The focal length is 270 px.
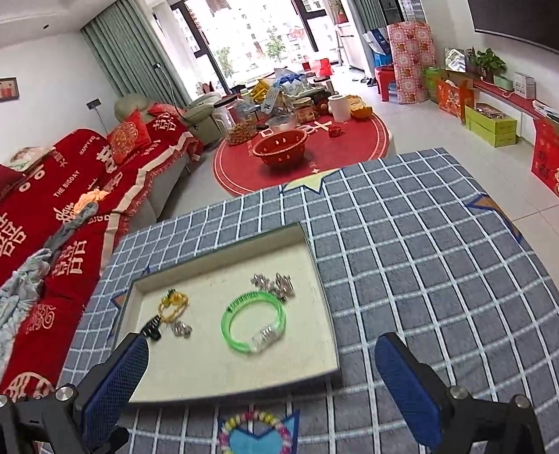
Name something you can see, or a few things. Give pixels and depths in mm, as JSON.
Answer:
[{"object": "silver clasp", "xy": [263, 282], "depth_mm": 330}]

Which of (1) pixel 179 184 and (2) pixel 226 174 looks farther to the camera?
(1) pixel 179 184

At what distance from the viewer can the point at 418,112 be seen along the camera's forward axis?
74.97 inches

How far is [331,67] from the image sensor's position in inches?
159.01

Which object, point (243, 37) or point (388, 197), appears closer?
point (388, 197)

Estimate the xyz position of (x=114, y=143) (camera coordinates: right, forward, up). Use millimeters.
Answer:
(-1382, 1918, 759)

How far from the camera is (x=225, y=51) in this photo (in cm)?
374.7

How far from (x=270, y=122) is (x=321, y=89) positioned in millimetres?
328

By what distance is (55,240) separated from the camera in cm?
106.2

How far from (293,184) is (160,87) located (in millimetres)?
3195

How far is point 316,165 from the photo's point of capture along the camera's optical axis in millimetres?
778

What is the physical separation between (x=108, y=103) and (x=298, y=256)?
10.948 feet

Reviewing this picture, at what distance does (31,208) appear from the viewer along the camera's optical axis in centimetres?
112.2

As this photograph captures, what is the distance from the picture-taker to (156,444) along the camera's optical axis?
0.662ft

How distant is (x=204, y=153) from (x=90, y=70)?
193.2 cm

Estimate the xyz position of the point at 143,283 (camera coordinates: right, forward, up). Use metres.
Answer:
(-0.221, 0.391, -0.088)

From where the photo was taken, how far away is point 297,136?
33.86 inches

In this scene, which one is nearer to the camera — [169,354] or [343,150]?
[169,354]
